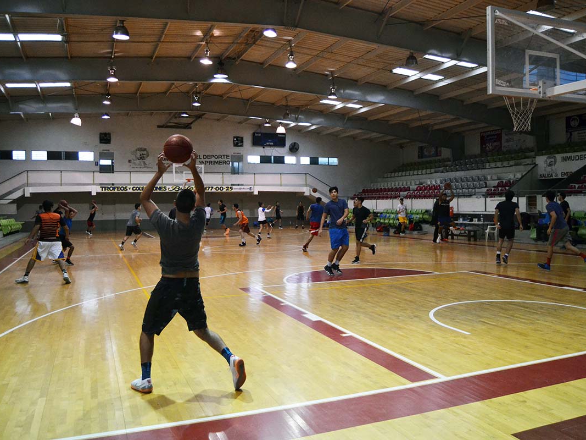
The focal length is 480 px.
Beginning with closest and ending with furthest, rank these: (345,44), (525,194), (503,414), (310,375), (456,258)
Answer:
(503,414), (310,375), (456,258), (345,44), (525,194)

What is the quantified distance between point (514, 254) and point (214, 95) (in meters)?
17.3

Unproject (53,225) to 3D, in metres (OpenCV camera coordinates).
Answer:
(-4.58, 0.11, 9.35)

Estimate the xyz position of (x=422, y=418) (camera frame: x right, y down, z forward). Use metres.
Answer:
(0.93, 1.42, 3.45)

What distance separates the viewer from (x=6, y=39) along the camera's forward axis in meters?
14.5

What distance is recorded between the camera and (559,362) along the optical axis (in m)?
4.53

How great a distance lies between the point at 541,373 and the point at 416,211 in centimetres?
2096

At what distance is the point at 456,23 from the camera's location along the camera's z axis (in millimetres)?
14112

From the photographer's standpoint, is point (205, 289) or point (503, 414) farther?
point (205, 289)

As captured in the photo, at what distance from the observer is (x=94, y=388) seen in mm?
4121

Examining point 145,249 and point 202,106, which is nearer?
point 145,249

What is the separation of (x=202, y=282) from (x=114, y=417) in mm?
6133

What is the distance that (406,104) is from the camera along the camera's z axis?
2140 cm

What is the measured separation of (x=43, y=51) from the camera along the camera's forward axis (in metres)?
16.2

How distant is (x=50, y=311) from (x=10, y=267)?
6387mm

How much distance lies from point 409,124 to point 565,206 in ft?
55.1

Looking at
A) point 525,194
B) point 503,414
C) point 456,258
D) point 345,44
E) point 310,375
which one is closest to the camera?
point 503,414

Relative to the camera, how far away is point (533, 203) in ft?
61.6

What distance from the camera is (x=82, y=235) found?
2548 cm

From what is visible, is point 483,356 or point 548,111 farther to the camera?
point 548,111

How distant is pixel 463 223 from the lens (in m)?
21.3

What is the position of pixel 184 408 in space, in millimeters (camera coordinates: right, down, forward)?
(-825, 1433, 3682)

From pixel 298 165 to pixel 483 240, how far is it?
1661 centimetres
